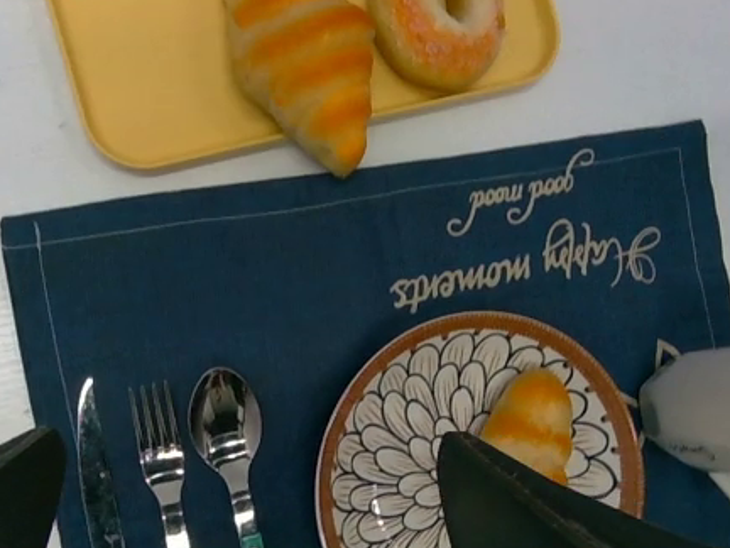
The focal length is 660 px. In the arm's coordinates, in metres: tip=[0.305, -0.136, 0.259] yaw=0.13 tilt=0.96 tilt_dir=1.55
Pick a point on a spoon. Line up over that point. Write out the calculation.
Spoon: pixel (223, 408)
Where the gripper would land: (181, 421)
Error right in the picture ≈ 0.021 m
Error up in the picture ≈ 0.007 m
Picture right, in the arm's axes = (cos(yaw), sin(yaw)) = (cos(0.13), sin(0.13)) = (0.992, 0.130)
Picture up, in the arm's axes = (-sin(yaw), cos(yaw)) = (-0.130, 0.992)
Move = error right × picture right + error up × picture up = 0.021 × (0.992, 0.130) + 0.007 × (-0.130, 0.992) = (0.020, 0.010) m
Goal = tip + move = (0.305, -0.136) + (0.020, 0.010) = (0.325, -0.126) m
Length of the move = √(0.020² + 0.010²) = 0.022 m
Lined up to begin with (within 0.02 m)? 0.022 ≥ 0.02, so no
